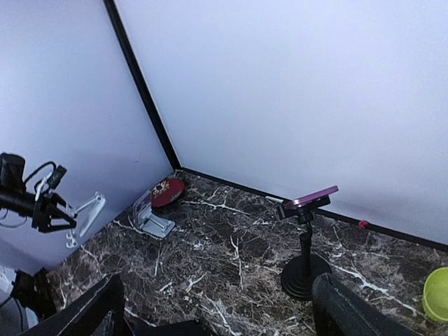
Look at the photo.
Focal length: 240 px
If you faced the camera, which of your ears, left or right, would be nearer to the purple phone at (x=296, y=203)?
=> left
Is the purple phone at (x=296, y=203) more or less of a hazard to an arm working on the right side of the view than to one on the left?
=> more
